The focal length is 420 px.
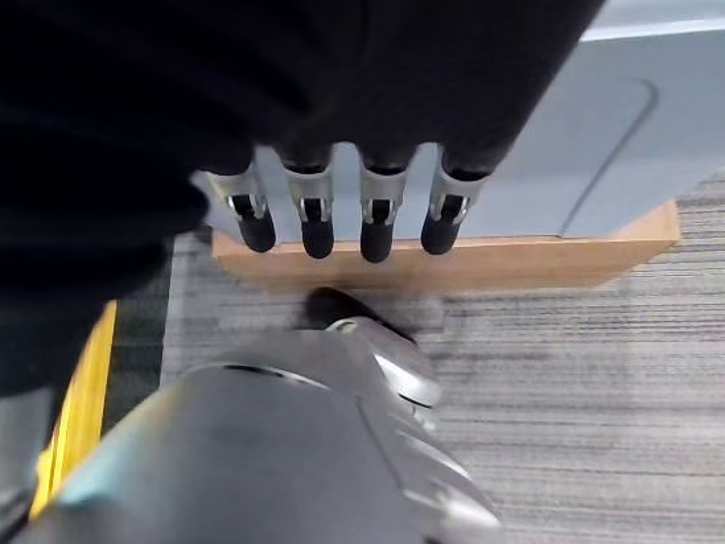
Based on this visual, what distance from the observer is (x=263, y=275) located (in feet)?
1.797

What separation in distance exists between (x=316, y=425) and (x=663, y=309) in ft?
1.951

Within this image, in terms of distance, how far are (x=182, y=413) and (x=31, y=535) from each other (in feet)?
0.150

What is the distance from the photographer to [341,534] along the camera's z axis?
0.109 m

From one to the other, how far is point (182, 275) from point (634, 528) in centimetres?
71.5

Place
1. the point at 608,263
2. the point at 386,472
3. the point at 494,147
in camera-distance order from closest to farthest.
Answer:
1. the point at 494,147
2. the point at 386,472
3. the point at 608,263

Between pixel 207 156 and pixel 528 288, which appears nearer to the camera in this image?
pixel 207 156

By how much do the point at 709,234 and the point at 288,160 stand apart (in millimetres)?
667

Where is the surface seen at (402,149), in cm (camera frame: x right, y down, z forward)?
(0.9, -2.7, 9.6)

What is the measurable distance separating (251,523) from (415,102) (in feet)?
0.340

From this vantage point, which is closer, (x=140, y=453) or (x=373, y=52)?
(x=373, y=52)

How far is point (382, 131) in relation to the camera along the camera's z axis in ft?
0.288

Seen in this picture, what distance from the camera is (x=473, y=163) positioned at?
4.26 inches

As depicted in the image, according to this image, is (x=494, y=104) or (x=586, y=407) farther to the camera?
(x=586, y=407)

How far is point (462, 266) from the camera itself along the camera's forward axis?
19.81 inches

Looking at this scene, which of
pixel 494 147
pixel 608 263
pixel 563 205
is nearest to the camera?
pixel 494 147

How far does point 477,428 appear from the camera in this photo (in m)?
0.567

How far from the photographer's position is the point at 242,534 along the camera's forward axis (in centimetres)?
9.6

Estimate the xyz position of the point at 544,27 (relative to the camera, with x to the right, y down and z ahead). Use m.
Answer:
(0.027, -0.036, 0.068)

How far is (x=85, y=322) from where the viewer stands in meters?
0.069

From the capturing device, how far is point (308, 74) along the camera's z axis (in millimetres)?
67

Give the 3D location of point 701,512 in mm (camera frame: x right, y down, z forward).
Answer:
(418, 298, 521)

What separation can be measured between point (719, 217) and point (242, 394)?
2.247 ft
